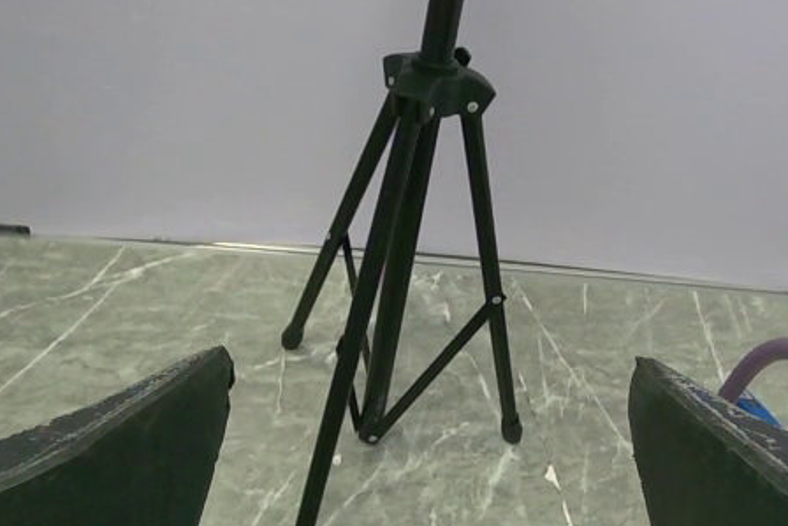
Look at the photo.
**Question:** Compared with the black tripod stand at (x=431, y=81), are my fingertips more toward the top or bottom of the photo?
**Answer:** Bottom.

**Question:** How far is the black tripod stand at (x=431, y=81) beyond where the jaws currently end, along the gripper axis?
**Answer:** 24.5cm.

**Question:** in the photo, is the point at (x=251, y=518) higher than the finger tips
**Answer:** No.

